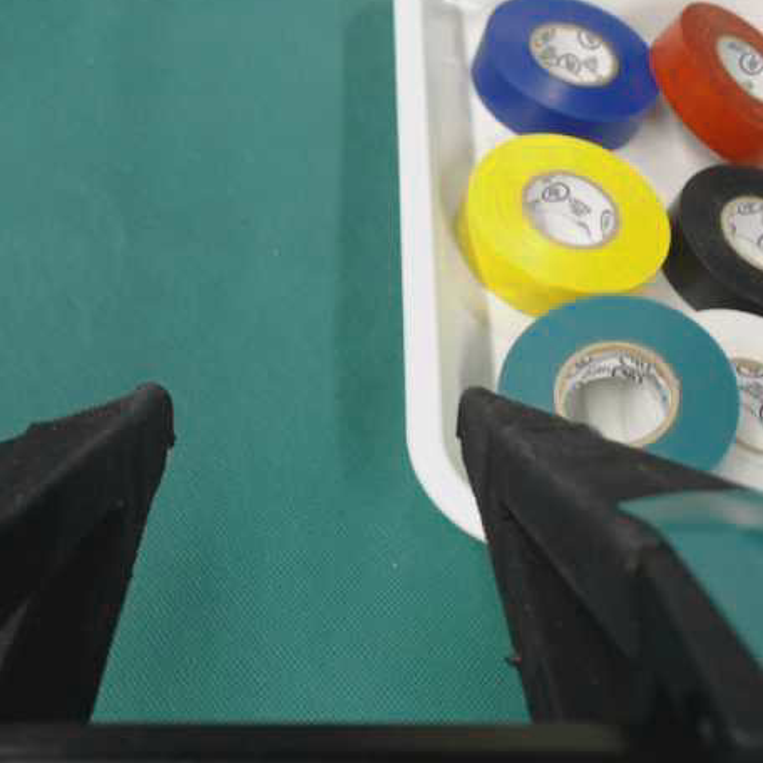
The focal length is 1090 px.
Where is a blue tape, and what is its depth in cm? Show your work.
Location: (574, 94)
Edge pixels: (478, 54), (654, 84)
Size in pixels = sqrt((654 - 478)^2 + (84 - 54)^2) = 179 px
True size: about 7.1 cm
Depth = focal length * true size / size in pixels = 1090 * 7.1 / 179 = 43.2 cm
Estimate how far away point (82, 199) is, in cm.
36.8
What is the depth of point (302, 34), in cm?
43.6
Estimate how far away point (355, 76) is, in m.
0.430
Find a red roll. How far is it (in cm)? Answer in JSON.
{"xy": [723, 77], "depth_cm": 42.4}
